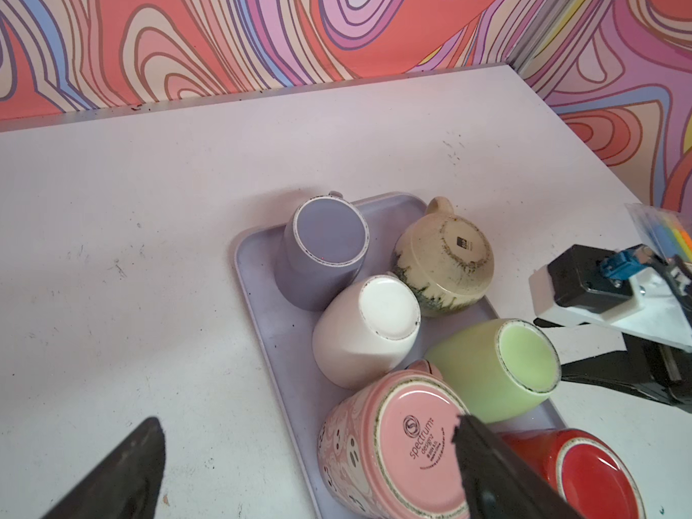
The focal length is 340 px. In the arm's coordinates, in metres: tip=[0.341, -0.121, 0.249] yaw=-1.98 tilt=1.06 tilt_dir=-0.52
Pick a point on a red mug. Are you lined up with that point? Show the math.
Red mug: at (573, 460)
Where the gripper would land if lowered vertically: (250, 473)
Gap right in the picture ≈ 0.240 m
Gap up in the picture ≈ 0.004 m
Picture right, in the arm's axes = (cos(yaw), sin(yaw)) = (cos(-1.98), sin(-1.98)) = (-0.398, -0.917)
Picture up, in the arm's axes = (-sin(yaw), cos(yaw)) = (0.917, -0.398)
Move = gap right · picture right + gap up · picture up = 0.240 · (-0.398, -0.917) + 0.004 · (0.917, -0.398) = (-0.092, -0.222) m
Goal = tip + move = (0.341, -0.121) + (-0.092, -0.222) = (0.249, -0.343) m
Distance to move = √((-0.092)² + (-0.222)²) = 0.240 m
Lined up (within 0.02 m)? 0.240 ≥ 0.02, so no
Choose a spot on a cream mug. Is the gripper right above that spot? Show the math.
Cream mug: at (441, 256)
Where the gripper would land if lowered vertically: (250, 473)
Gap right in the picture ≈ 0.161 m
Gap up in the picture ≈ 0.161 m
Picture right, in the arm's axes = (cos(yaw), sin(yaw)) = (cos(-1.98), sin(-1.98)) = (-0.398, -0.917)
Picture up, in the arm's axes = (-sin(yaw), cos(yaw)) = (0.917, -0.398)
Move = gap right · picture right + gap up · picture up = 0.161 · (-0.398, -0.917) + 0.161 · (0.917, -0.398) = (0.084, -0.212) m
Goal = tip + move = (0.341, -0.121) + (0.084, -0.212) = (0.425, -0.333) m
Distance to move = √(0.084² + (-0.212)²) = 0.228 m
Lined up (within 0.02 m)? 0.228 ≥ 0.02, so no
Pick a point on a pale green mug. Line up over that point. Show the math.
Pale green mug: at (498, 365)
Where the gripper would land if lowered vertically: (250, 473)
Gap right in the picture ≈ 0.182 m
Gap up in the picture ≈ 0.064 m
Picture right, in the arm's axes = (cos(yaw), sin(yaw)) = (cos(-1.98), sin(-1.98)) = (-0.398, -0.917)
Picture up, in the arm's axes = (-sin(yaw), cos(yaw)) = (0.917, -0.398)
Move = gap right · picture right + gap up · picture up = 0.182 · (-0.398, -0.917) + 0.064 · (0.917, -0.398) = (-0.014, -0.192) m
Goal = tip + move = (0.341, -0.121) + (-0.014, -0.192) = (0.327, -0.313) m
Distance to move = √((-0.014)² + (-0.192)²) = 0.193 m
Lined up before the move (within 0.02 m)? 0.193 ≥ 0.02, so no
